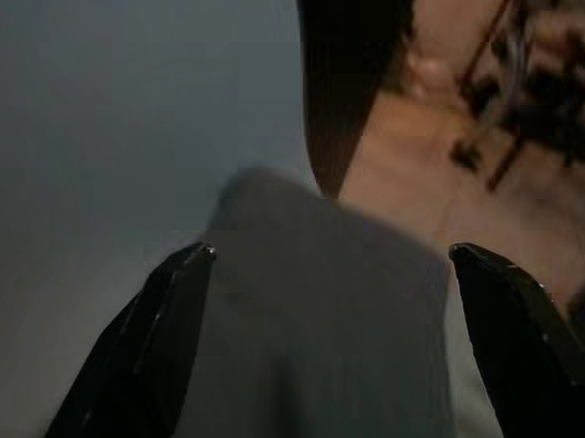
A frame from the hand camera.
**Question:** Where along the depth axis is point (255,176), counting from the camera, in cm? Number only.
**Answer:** 36.7

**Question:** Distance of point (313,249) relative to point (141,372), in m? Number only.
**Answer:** 0.321

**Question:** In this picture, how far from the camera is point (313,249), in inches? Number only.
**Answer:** 15.2

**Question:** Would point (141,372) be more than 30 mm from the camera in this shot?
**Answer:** Yes.

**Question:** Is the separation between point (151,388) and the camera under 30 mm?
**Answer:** No.

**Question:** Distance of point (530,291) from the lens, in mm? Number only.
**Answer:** 79

